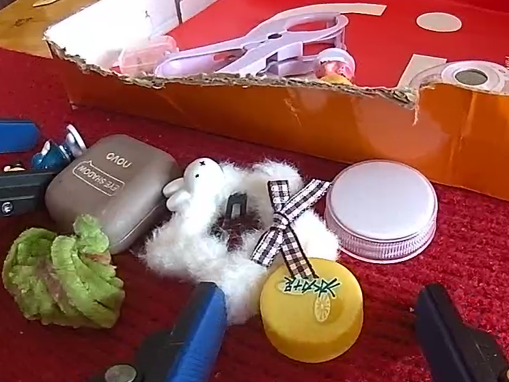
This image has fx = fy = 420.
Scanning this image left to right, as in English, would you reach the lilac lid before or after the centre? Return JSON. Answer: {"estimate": "after"}
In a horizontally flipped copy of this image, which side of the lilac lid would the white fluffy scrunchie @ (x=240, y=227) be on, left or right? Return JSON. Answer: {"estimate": "right"}
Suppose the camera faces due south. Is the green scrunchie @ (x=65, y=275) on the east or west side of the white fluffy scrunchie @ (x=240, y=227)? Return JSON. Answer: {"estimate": "east"}
